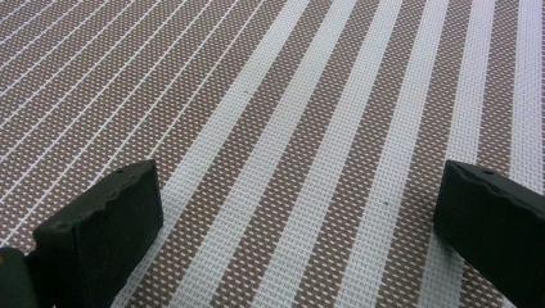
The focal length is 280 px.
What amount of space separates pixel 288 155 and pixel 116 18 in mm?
116

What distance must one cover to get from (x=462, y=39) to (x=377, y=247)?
11.3 cm

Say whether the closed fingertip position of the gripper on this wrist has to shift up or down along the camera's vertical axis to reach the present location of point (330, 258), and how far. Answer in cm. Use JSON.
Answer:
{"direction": "down", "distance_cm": 2.7}

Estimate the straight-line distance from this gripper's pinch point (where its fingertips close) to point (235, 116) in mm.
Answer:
32

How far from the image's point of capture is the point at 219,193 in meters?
0.099

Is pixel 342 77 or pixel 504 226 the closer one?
pixel 504 226

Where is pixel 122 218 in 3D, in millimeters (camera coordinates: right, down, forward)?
(-35, 15, 65)

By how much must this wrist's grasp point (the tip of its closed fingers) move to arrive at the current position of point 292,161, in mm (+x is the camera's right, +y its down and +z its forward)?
(-1, -4, -8)

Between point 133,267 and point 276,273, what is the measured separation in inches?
1.61

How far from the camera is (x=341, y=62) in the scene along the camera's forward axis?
127 mm

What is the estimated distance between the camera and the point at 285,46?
0.132 m

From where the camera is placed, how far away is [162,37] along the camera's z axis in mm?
135

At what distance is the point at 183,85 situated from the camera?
0.121 m

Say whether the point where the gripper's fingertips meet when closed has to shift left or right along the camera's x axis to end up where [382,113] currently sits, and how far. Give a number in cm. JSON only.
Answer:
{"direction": "right", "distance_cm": 3.6}

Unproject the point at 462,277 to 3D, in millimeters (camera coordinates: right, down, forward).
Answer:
(59, 39, 85)

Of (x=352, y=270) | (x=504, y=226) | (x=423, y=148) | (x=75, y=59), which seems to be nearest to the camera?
(x=504, y=226)

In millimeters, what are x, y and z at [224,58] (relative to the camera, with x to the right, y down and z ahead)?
(-22, -44, 128)

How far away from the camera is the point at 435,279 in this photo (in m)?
0.085

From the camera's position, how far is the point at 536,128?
0.111 meters

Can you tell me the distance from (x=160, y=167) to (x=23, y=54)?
0.095 metres

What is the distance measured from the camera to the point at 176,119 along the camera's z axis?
0.113 meters

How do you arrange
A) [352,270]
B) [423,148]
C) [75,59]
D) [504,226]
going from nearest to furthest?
[504,226]
[352,270]
[423,148]
[75,59]

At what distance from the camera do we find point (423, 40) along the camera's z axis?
0.134m

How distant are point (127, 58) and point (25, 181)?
0.065 meters

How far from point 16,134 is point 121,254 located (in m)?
0.086

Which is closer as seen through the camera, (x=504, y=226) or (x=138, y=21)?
(x=504, y=226)
